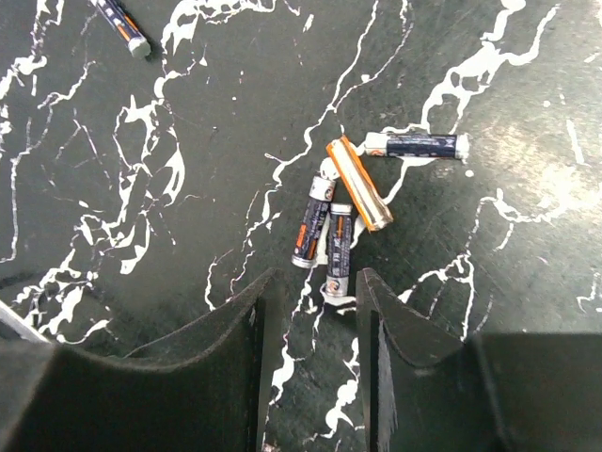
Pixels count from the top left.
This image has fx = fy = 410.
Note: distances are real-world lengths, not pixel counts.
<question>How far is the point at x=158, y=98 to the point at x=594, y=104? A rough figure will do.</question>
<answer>201 mm.</answer>
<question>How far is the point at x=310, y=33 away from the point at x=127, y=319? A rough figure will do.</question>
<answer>184 mm.</answer>
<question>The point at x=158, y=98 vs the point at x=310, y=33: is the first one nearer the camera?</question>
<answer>No.</answer>
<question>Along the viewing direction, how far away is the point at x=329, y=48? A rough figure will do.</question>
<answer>183 mm.</answer>
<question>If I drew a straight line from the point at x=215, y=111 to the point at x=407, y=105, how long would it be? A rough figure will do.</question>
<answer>94 mm.</answer>
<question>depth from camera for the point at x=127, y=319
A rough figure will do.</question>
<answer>242 mm.</answer>
